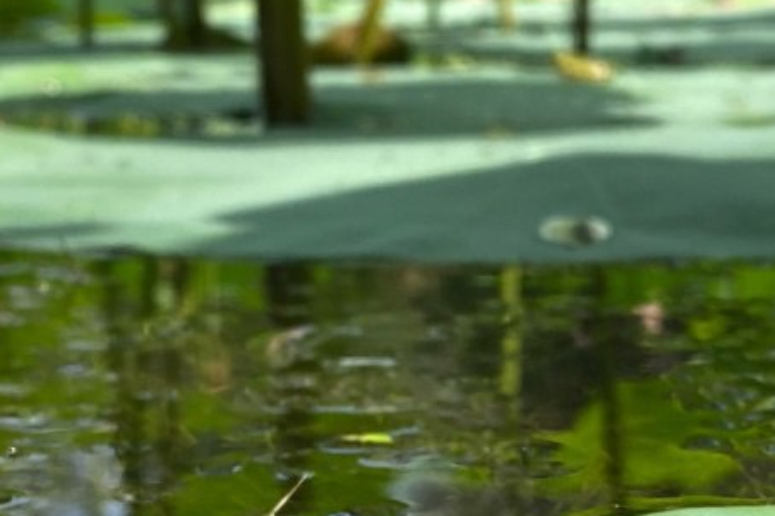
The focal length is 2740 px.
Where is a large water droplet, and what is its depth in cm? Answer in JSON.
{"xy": [575, 230], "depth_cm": 74.3}
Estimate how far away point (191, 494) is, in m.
0.511
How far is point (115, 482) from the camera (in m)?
0.520
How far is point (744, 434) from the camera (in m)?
0.539
